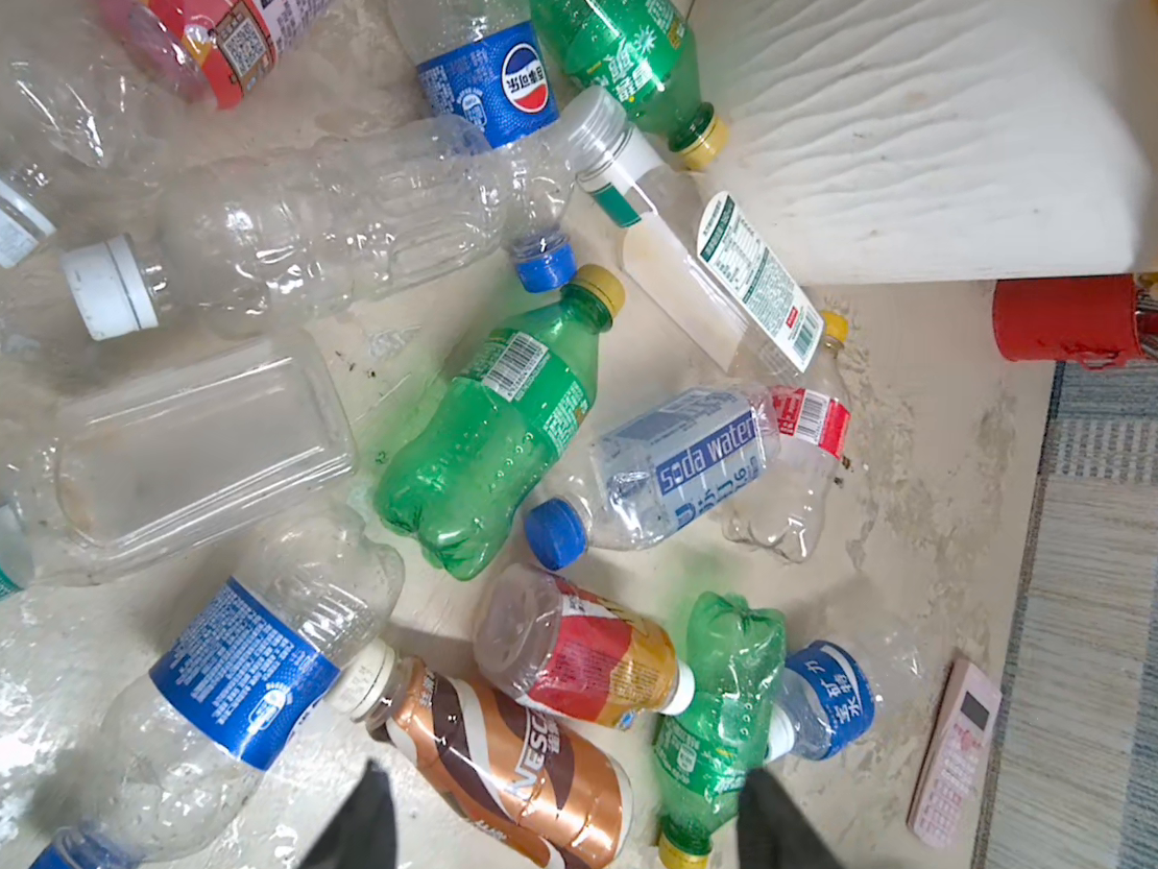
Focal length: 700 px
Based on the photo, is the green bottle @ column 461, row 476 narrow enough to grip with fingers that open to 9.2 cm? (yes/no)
Yes.
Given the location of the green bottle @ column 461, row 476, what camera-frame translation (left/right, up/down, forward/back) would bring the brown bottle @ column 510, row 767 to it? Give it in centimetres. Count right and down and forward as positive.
[-2.1, -12.6, -1.3]
